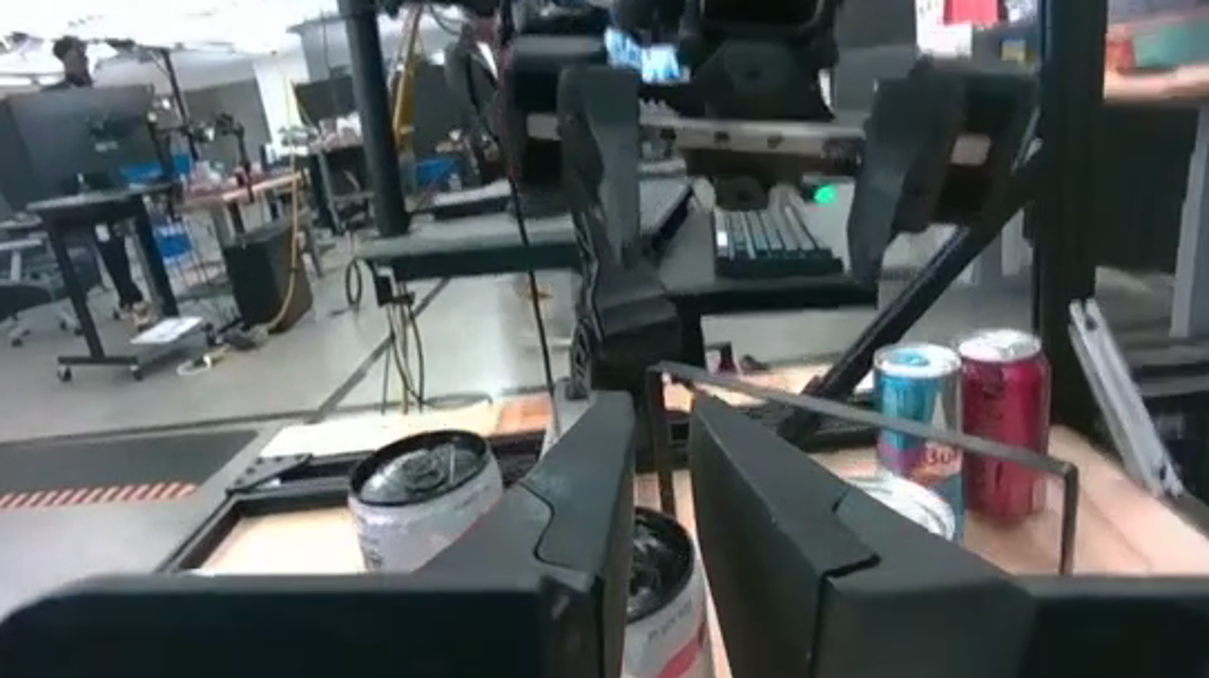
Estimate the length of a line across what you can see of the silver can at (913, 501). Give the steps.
Actual size ≈ 3.6 cm
Opposite edges: (871, 476), (955, 526)
Apparent size = √((955 − 871)² + (526 − 476)²) = 98 px
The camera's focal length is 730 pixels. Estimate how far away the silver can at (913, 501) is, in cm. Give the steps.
Depth = focal length × actual size ÷ apparent size = 730 × 3.6 ÷ 98 = 26.8 cm
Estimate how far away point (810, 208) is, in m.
1.148
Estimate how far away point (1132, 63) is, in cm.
204.6
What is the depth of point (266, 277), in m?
4.064
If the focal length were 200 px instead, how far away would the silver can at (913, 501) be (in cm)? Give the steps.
Depth = focal length × actual size ÷ apparent size = 200 × 3.6 ÷ 98 = 7.3 cm
